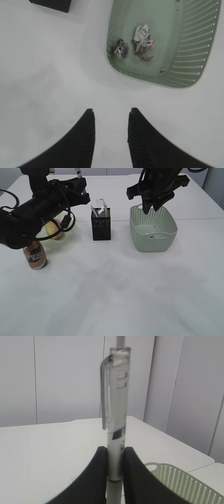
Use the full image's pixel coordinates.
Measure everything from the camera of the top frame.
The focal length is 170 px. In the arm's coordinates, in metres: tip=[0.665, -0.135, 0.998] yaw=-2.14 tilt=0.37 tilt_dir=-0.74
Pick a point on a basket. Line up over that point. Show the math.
Basket: pixel (188, 59)
Where the gripper would land: (101, 84)
Error right in the image ≈ 0.149 m
Error up in the image ≈ 0.044 m
Image right, in the arm's axes = (cos(yaw), sin(yaw)) = (cos(-2.14), sin(-2.14)) = (-0.539, -0.842)
Image up, in the arm's axes = (-sin(yaw), cos(yaw)) = (0.842, -0.539)
Move = error right × image right + error up × image up = 0.149 × (-0.539, -0.842) + 0.044 × (0.842, -0.539) = (-0.043, -0.149) m
New position = tip + move = (0.665, -0.135) + (-0.043, -0.149) = (0.622, -0.284) m
Distance to move = √((-0.043)² + (-0.149)²) = 0.155 m
Lined up to begin with (within 0.02 m)? 0.155 ≥ 0.02, so no
